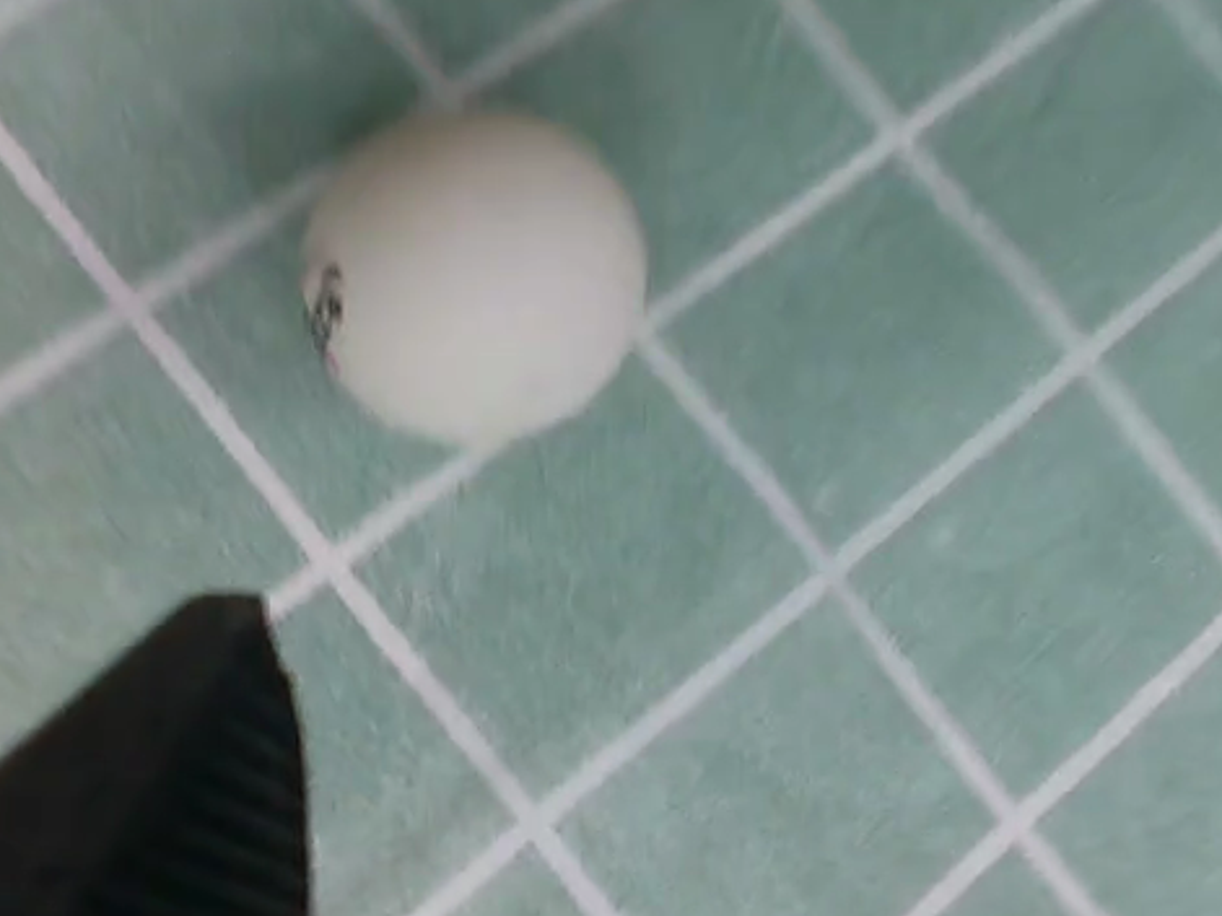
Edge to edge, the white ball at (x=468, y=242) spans 0.038 m.
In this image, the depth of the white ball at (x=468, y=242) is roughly 0.258 m.
